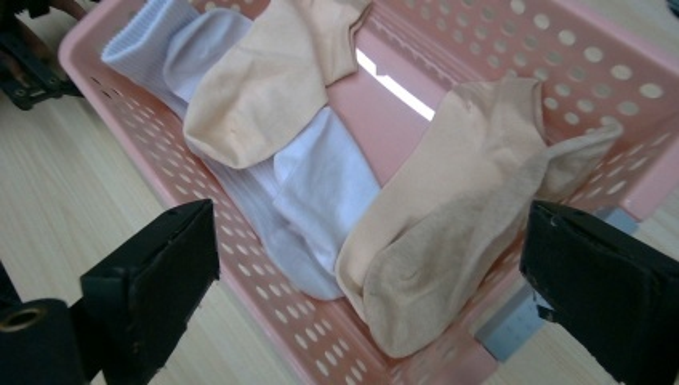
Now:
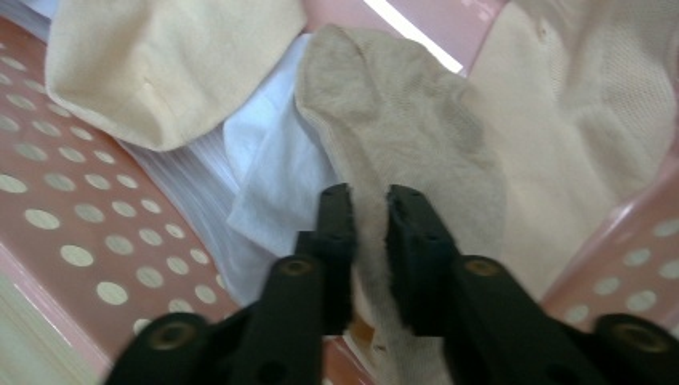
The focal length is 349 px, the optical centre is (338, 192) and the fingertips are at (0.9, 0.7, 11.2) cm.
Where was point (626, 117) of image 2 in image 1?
[519, 155]
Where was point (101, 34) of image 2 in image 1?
[213, 105]
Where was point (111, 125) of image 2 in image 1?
[213, 151]
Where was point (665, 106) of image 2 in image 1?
[538, 147]
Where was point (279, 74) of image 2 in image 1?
[309, 129]
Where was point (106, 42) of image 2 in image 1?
[215, 110]
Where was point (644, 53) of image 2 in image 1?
[522, 117]
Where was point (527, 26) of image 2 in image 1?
[460, 104]
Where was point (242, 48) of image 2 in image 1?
[289, 114]
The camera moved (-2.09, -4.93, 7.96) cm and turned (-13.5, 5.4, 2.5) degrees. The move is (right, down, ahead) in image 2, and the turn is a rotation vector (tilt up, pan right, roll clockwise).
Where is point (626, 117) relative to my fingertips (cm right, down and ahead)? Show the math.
Same point in image 1: (519, 155)
Lens distortion: small
Without the rotation = (519, 155) rotated by (13.5, -5.4, -2.5) degrees = (484, 64)
Shift in x = 484 - 626 = -142 px
Pixels from centre = 484 - 338 = 146 px
Depth = (focal length · move right - pixels from centre · move ahead) / shift = (349 · (-2.09) - 146 · 7.96) / (-142) = (-729.41 - 1162.16) / (-142) = -1891.57 / (-142) = 13.3 cm
Right of the camera = (x - centre x) · depth / focal length = (626 - 338) · 13.3 / 349 = 11.0 cm
Down from the camera = (y - centre y) · depth / focal length = (117 - 192) · 13.3 / 349 = -2.9 cm
Offset = (right, down, depth) - fingertips = (11.0, -2.9, 13.3) - (0.9, 0.7, 11.2) = (10.1, -3.6, 2.1) cm
Is that point where the fingertips would close? no
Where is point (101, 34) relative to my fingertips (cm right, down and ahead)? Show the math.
Same point in image 1: (213, 105)
Lens distortion: small
Without the rotation = (213, 105) rotated by (13.5, -5.4, -2.5) degrees = (154, 12)
Shift in x = 154 - 101 = 53 px
Pixels from centre = 154 - 338 = -184 px
Depth = (focal length · move right - pixels from centre · move ahead) / shift = (349 · (-2.09) - (-184) · 7.96) / 53 = (-729.41 - (-1464.64)) / 53 = 735.23 / 53 = 13.9 cm
Right of the camera = (x - centre x) · depth / focal length = (101 - 338) · 13.9 / 349 = -9.4 cm
Down from the camera = (y - centre y) · depth / focal length = (34 - 192) · 13.9 / 349 = -6.3 cm
Offset = (right, down, depth) - fingertips = (-9.4, -6.3, 13.9) - (0.9, 0.7, 11.2) = (-10.3, -7.0, 2.7) cm
Is that point where the fingertips would close? no
